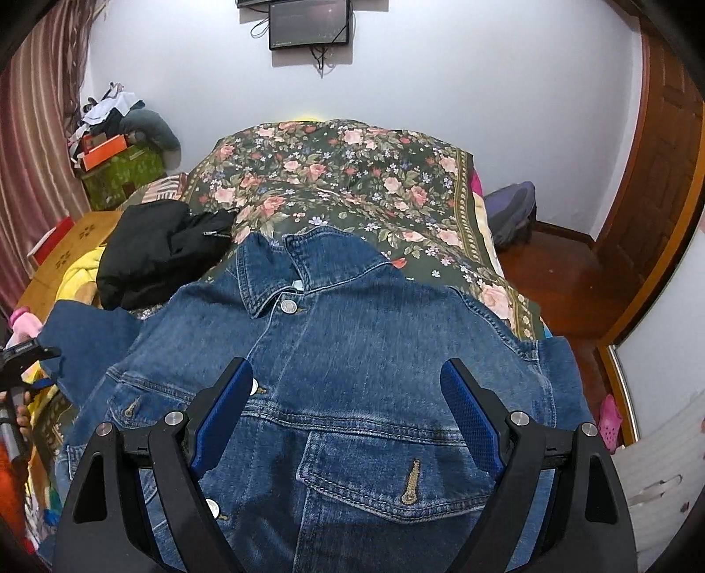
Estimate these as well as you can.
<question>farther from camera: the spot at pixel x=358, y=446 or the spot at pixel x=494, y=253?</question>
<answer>Looks like the spot at pixel x=494, y=253.</answer>
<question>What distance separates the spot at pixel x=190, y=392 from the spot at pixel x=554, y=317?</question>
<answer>About 135.9 centimeters apart.</answer>
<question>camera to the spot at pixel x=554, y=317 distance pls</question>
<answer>Its depth is about 98.1 centimeters.</answer>
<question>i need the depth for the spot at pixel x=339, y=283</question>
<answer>26.8 centimeters, roughly.</answer>
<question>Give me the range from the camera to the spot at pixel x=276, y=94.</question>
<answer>The camera is 113.9 centimeters from the spot at pixel x=276, y=94.</answer>
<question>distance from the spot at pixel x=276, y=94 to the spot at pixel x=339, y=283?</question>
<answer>I get 140.6 centimeters.</answer>
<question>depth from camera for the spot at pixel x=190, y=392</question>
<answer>I'd say 19.7 centimeters.</answer>
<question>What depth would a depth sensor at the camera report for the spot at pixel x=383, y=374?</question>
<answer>About 18.7 centimeters.</answer>
